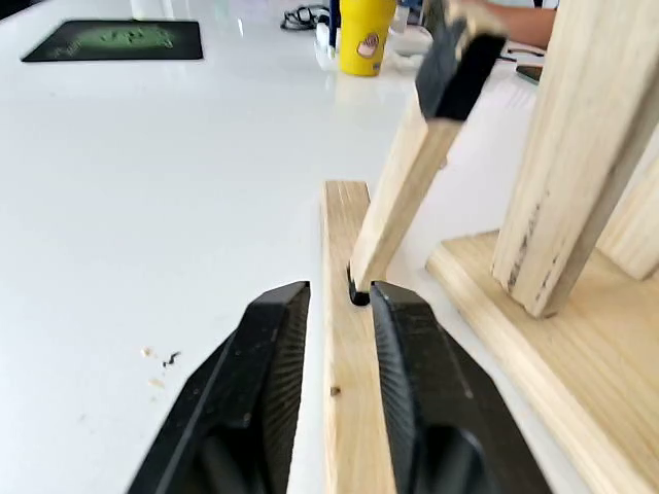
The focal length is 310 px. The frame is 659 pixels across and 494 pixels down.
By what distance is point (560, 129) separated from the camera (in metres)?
0.114

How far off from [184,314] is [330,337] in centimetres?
8.2

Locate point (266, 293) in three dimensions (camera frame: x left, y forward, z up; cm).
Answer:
(1.8, 8.2, -0.6)

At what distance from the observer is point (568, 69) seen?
4.14 inches

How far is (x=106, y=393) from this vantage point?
0.135 metres

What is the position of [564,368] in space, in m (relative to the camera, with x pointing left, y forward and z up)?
(-0.102, 0.139, -0.044)

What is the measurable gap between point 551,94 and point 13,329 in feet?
0.840

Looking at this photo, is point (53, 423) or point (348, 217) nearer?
point (53, 423)

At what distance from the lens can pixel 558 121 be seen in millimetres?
114

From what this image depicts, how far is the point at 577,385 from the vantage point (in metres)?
0.135

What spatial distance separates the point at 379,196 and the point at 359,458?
0.098 m

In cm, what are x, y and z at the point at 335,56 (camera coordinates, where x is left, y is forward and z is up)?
(0.1, 49.9, 34.2)

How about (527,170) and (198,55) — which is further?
(198,55)

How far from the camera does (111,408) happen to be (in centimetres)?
13.1

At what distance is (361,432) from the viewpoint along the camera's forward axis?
116 mm

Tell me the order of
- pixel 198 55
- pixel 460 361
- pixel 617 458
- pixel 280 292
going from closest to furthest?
pixel 460 361 → pixel 280 292 → pixel 617 458 → pixel 198 55

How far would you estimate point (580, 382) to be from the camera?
0.445ft

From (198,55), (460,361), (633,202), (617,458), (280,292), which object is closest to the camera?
(460,361)

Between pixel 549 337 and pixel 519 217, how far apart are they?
6.0 centimetres

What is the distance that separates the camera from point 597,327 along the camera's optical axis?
0.157m

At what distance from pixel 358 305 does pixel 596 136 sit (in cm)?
11.2

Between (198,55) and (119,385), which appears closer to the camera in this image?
(119,385)

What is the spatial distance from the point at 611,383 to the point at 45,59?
64.8 cm
